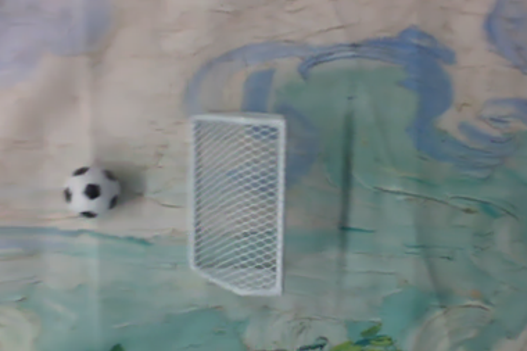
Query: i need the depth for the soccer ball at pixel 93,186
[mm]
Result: Approx. 400 mm.
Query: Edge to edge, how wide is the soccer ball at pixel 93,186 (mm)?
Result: Approx. 34 mm.
